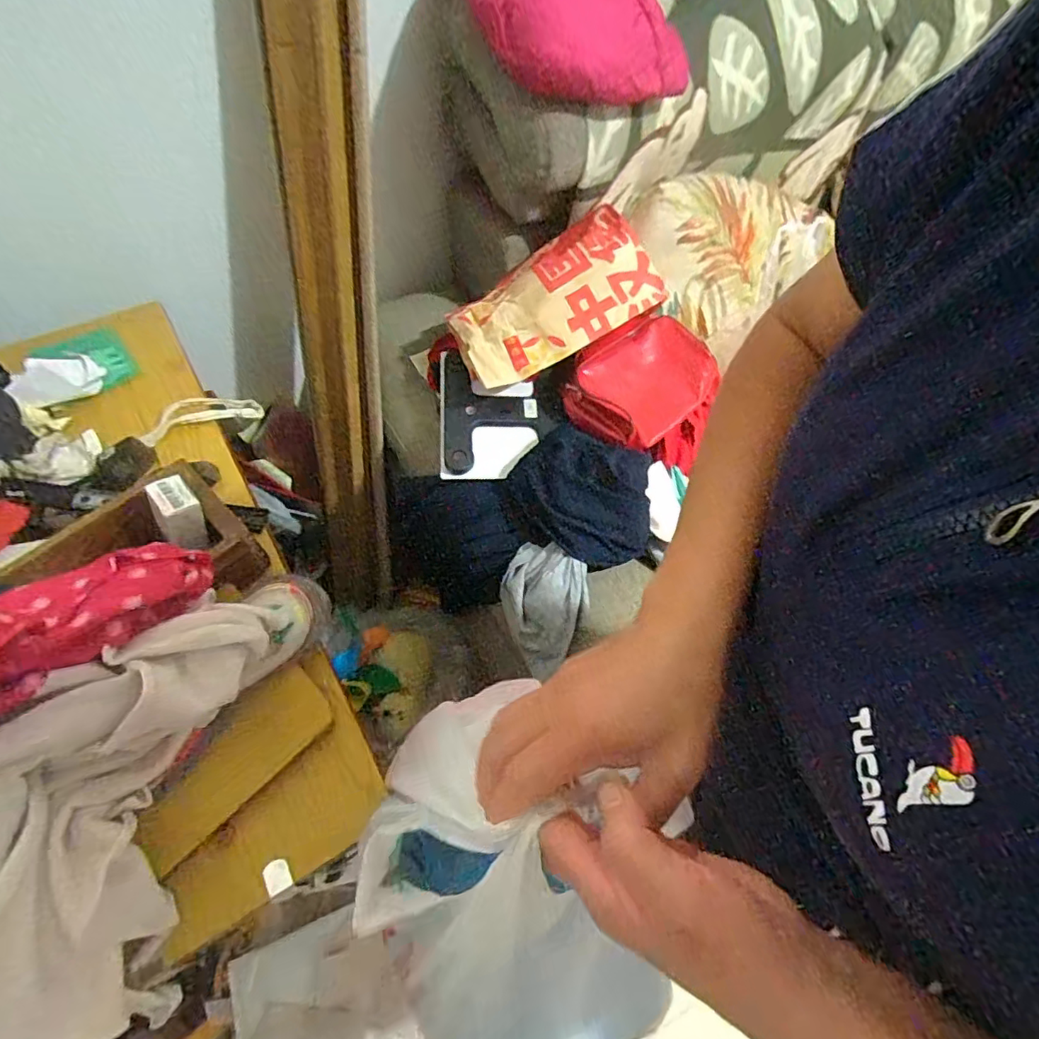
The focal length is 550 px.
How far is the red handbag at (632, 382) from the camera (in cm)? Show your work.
Endpoints: (578, 426), (700, 340)
Physical size ≈ 23.6 cm
Apparent size = √((700 − 578)² + (426 − 340)²) = 149 px
Distance = focal length × physical size / apparent size = 550 × 23.6 / 149 = 87.1 cm
